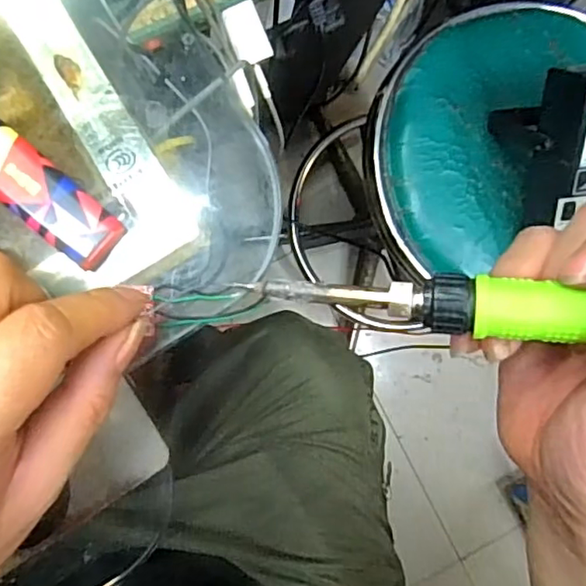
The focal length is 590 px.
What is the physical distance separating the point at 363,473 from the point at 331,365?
90 millimetres

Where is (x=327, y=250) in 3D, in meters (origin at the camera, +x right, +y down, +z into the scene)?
(0.056, -0.077, 1.031)

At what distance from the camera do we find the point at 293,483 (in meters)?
0.479

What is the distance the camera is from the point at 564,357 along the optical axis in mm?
253

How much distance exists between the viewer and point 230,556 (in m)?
0.461

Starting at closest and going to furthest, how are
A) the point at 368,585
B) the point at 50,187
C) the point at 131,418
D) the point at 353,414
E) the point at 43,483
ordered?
the point at 43,483 < the point at 50,187 < the point at 131,418 < the point at 368,585 < the point at 353,414

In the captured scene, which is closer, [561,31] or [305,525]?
[305,525]

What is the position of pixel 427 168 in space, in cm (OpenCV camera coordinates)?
(11.8, -11.3, 53.7)

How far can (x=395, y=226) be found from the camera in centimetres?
53.9

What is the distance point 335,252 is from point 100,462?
0.726 metres

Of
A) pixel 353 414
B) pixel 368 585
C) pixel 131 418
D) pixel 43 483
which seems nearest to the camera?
pixel 43 483

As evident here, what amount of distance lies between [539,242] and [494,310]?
0.154 ft

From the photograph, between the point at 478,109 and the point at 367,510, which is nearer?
the point at 367,510

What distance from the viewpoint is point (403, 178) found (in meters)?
0.540

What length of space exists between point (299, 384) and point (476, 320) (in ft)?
1.015

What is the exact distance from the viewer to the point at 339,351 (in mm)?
541

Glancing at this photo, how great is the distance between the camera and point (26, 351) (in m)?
0.163

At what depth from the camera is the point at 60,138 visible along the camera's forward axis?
0.764ft

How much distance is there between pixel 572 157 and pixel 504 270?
0.873 ft

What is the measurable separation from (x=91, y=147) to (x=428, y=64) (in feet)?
1.287

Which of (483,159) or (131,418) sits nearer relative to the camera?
(131,418)

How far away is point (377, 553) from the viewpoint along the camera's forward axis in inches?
18.92

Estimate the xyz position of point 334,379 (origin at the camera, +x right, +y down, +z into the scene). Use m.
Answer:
(0.032, 0.073, 0.515)
